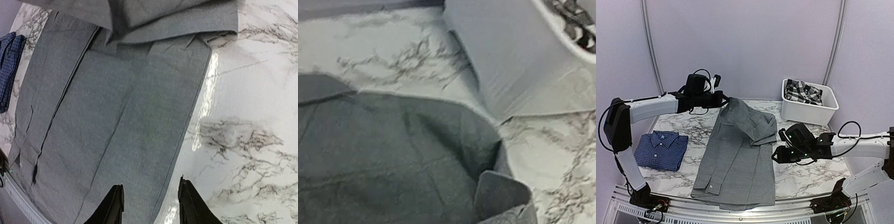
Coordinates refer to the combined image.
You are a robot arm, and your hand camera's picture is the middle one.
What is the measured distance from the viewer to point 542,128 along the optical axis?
525mm

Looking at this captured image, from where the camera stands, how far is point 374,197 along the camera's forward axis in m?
0.340

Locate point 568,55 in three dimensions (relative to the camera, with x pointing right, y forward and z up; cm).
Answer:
(12.8, 35.7, 5.9)

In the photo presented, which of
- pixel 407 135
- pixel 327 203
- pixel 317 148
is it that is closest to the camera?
pixel 327 203

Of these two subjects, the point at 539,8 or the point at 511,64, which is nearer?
the point at 539,8

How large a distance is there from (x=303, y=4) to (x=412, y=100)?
7.79 inches

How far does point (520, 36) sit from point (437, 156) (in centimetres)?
16.9

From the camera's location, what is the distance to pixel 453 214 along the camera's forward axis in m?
0.369

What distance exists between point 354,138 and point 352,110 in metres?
0.035

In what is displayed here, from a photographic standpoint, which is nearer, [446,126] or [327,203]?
[327,203]

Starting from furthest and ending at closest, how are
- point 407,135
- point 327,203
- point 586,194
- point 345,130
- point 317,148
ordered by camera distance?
point 586,194 > point 407,135 > point 345,130 > point 317,148 > point 327,203

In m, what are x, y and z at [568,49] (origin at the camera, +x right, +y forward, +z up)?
(0.124, 0.347, 0.064)

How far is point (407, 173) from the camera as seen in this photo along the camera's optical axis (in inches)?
14.74

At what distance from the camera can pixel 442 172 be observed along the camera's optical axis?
1.299ft

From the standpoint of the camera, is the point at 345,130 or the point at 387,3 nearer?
the point at 345,130

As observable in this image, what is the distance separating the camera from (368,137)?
1.233ft

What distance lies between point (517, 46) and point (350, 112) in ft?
0.681

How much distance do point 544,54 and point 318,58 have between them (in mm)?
260

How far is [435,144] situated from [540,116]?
0.205 metres

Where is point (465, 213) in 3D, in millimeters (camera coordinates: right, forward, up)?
(19, 376, -110)

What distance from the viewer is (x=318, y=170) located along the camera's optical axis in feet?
1.079

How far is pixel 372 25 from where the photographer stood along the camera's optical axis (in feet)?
1.571

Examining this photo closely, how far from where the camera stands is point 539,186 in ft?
1.488
